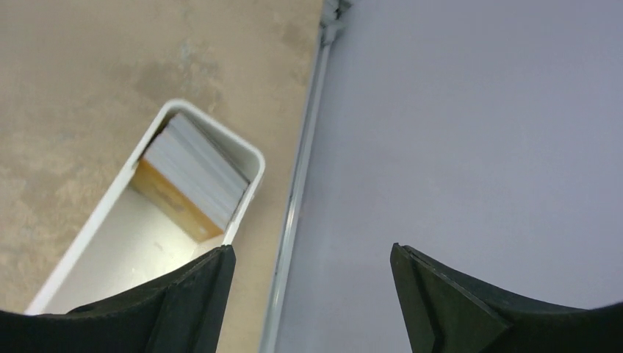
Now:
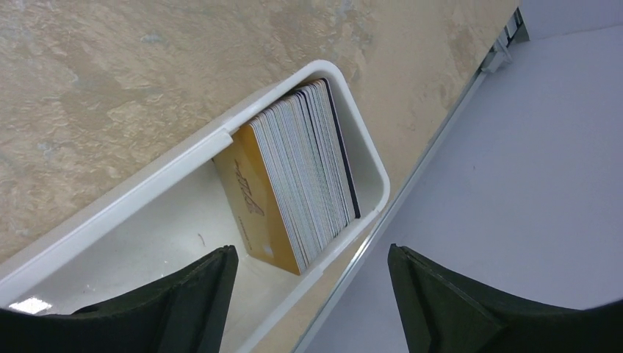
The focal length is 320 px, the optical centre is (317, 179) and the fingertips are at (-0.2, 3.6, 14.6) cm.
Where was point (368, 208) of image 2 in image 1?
[254, 175]
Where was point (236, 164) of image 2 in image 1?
[153, 186]
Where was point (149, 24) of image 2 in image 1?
[54, 129]
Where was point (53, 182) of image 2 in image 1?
[41, 249]
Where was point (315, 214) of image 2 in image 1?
[217, 193]
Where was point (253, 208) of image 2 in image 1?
[178, 208]
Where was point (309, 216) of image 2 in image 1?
[213, 196]
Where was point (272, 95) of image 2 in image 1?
[148, 135]
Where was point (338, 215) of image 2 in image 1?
[234, 188]
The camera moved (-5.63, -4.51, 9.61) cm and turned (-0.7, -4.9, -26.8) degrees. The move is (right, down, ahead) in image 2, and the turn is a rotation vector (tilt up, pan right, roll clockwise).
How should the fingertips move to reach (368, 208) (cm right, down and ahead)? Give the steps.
Same point in image 1: (254, 175)
Lens distortion: small
With the camera's turn undone = (254, 175) rotated by (0.7, 4.9, 26.8) degrees = (290, 150)
Shift in x = 290 - 368 = -78 px
Pixels from centre = 290 - 317 = -27 px
Depth = (focal length · move right - pixels from centre · move ahead) / shift = (320 · (-5.63) - (-27) · 9.61) / (-78) = (-1801.6 - (-259.47)) / (-78) = -1542.13 / (-78) = 19.8 cm
Right of the camera = (x - centre x) · depth / focal length = (368 - 317) · 19.8 / 320 = 3.2 cm
Down from the camera = (y - centre y) · depth / focal length = (208 - 179) · 19.8 / 320 = 1.8 cm
Offset = (right, down, depth) - fingertips = (3.2, 1.8, 19.8) - (-0.2, 3.6, 14.6) = (3.4, -1.8, 5.2) cm
Would the fingertips close on that exact spot? no
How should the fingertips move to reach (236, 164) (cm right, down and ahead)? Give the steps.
Same point in image 1: (153, 186)
Lens distortion: small
With the camera's turn undone = (153, 186) rotated by (0.7, 4.9, 26.8) degrees = (200, 116)
Shift in y = 116 - 164 = -48 px
Pixels from centre = 116 - 179 = -63 px
Depth = (focal length · move down - pixels from centre · move ahead) / shift = (320 · (-4.51) - (-63) · 9.61) / (-48) = (-1443.2 - (-605.43)) / (-48) = -837.77 / (-48) = 17.5 cm
Right of the camera = (x - centre x) · depth / focal length = (236 - 317) · 17.5 / 320 = -4.4 cm
Down from the camera = (y - centre y) · depth / focal length = (164 - 179) · 17.5 / 320 = -0.8 cm
Offset = (right, down, depth) - fingertips = (-4.4, -0.8, 17.5) - (-0.2, 3.6, 14.6) = (-4.2, -4.4, 2.9) cm
Would the fingertips close on that exact spot? no
